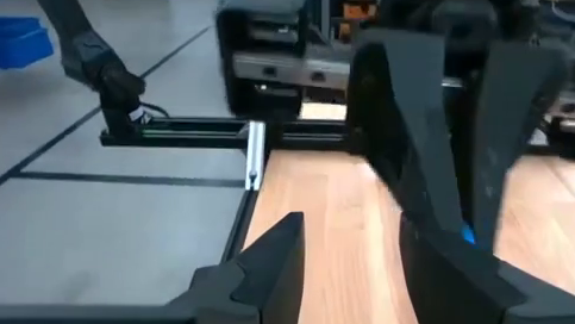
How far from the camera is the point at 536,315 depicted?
0.05m

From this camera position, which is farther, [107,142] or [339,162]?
[107,142]

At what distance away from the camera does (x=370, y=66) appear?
0.444ft

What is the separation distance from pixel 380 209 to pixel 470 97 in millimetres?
365

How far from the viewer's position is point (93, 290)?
1.51m

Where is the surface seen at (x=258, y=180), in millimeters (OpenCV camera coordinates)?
(-38, 25, 533)

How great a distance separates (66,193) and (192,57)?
2.19 meters

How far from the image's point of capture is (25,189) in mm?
2117

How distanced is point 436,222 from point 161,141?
59.8cm

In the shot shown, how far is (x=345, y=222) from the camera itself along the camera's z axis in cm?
45.9

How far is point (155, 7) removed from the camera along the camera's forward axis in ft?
16.92

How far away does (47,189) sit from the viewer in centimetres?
210.6

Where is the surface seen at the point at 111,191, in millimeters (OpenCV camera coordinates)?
(-920, 153, 2085)

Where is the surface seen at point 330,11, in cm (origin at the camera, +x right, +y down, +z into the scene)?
(30.8, -107.0, 273.3)

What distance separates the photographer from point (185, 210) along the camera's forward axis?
1.90m

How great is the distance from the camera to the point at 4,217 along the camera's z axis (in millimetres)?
1924

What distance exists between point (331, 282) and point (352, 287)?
22 mm

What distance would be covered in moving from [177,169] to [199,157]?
141 millimetres

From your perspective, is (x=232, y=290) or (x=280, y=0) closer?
(x=232, y=290)

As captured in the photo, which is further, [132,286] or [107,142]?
[132,286]

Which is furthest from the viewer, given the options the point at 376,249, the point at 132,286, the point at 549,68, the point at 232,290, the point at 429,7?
the point at 132,286

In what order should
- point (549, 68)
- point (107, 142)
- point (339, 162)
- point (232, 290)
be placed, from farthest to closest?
1. point (107, 142)
2. point (339, 162)
3. point (549, 68)
4. point (232, 290)

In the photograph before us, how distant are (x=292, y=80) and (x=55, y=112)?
3.33 m
